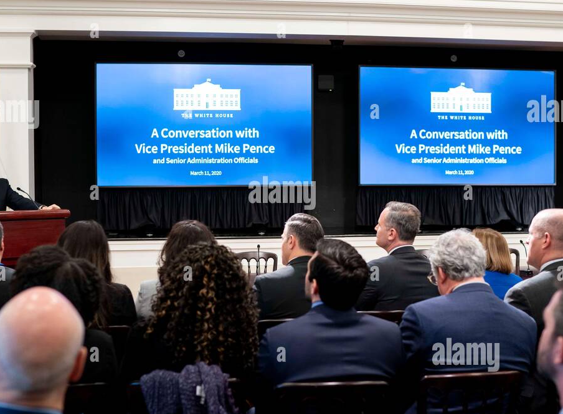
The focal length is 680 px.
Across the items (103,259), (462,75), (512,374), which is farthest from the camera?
(462,75)

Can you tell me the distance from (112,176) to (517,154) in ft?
15.1

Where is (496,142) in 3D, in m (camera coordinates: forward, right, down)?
(7.88, 2.47, -0.74)

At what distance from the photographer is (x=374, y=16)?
712 cm

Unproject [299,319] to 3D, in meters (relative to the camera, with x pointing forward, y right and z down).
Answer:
(2.23, 0.06, 0.37)

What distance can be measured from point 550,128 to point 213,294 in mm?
6915

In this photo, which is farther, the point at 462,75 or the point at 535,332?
the point at 462,75

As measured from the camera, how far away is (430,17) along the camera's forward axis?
7.20 metres

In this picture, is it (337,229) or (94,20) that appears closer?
(94,20)

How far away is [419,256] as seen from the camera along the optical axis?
3.63 meters

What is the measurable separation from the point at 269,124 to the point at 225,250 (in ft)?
17.4

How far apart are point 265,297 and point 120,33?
454 centimetres

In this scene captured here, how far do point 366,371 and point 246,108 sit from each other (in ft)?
18.2

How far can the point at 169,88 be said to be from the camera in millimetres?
7313

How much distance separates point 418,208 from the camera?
26.1ft

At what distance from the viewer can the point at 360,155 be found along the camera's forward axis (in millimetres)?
7670

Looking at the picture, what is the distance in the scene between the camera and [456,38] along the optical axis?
24.0 feet

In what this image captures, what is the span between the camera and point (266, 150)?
7492 mm

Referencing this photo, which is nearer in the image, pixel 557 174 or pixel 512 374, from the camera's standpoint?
pixel 512 374

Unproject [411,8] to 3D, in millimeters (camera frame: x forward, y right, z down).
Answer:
(7144, 1348, -2061)

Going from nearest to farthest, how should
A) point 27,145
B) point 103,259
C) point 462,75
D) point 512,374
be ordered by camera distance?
point 512,374
point 103,259
point 27,145
point 462,75

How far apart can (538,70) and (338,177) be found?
265 centimetres

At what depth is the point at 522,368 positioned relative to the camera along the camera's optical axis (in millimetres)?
2370
